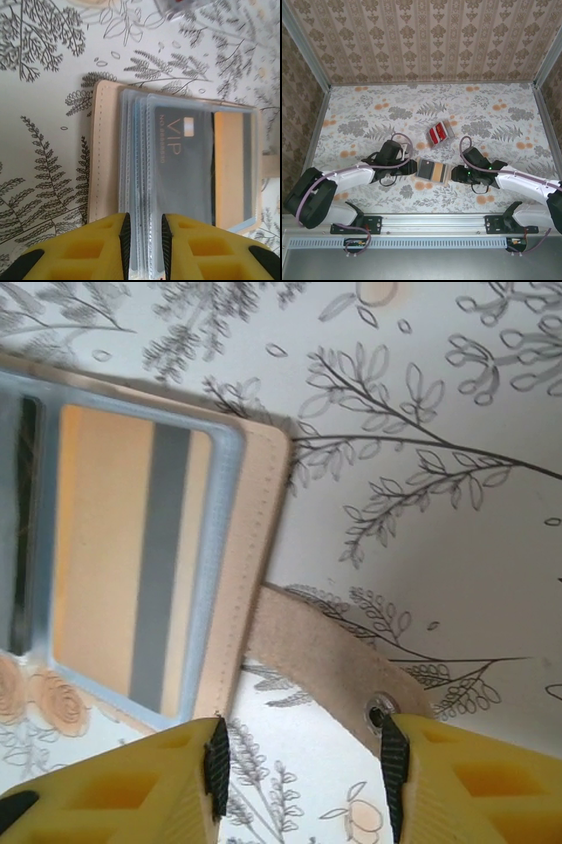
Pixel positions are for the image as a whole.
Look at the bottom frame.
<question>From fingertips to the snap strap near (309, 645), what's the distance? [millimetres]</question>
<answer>32</answer>
